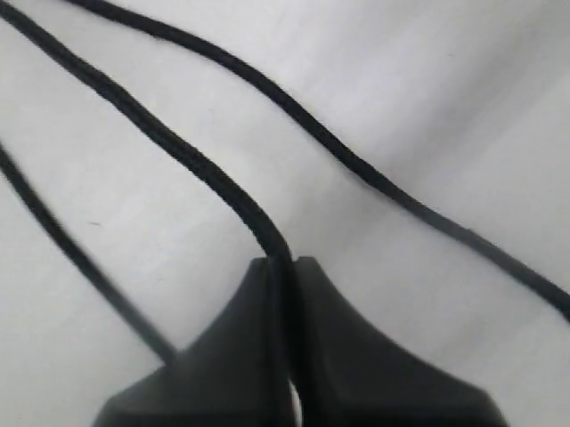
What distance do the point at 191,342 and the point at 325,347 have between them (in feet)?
0.437

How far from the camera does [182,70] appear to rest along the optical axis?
184 mm

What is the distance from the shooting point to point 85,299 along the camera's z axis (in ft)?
0.640

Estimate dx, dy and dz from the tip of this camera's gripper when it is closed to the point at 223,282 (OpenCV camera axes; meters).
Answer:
(-0.028, 0.007, 0.071)

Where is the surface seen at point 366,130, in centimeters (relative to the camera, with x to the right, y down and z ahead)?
(3.4, -2.6, 18.2)

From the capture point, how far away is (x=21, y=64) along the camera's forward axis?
0.188 meters

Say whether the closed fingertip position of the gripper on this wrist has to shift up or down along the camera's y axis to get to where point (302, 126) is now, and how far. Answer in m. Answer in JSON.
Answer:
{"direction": "up", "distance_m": 0.060}

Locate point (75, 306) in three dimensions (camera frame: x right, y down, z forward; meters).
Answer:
(-0.093, 0.050, 0.197)

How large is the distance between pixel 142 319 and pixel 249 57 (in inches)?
4.82

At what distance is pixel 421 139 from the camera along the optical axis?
0.592 feet

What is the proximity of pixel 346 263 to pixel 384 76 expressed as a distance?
0.080 metres

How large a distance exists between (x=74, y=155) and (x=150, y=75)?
4.8cm

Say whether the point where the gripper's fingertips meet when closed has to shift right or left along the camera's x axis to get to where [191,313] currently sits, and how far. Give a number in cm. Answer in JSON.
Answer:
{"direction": "left", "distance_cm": 4.2}

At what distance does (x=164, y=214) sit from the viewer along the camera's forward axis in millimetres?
188

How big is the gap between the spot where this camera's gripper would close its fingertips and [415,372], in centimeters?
5.8

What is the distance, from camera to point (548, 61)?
0.572ft

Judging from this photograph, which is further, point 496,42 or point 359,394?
point 496,42

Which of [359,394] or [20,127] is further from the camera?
[20,127]

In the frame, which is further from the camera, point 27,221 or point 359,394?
point 27,221

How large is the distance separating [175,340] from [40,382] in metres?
0.068

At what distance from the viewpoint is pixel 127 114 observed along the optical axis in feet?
0.612

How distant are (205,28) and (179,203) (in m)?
0.074

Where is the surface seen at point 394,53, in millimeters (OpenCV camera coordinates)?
(45, -56, 178)

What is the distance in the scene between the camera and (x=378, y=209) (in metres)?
0.184

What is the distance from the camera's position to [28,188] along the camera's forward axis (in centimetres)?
19.2
